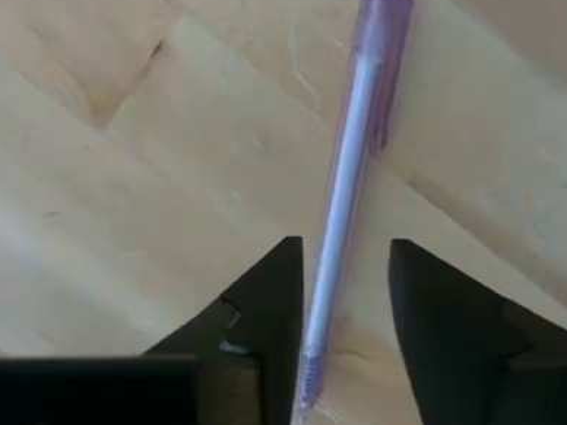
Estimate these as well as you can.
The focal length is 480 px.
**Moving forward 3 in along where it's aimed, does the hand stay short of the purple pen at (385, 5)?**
no

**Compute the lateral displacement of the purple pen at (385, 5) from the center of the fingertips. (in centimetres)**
right 1.3 cm

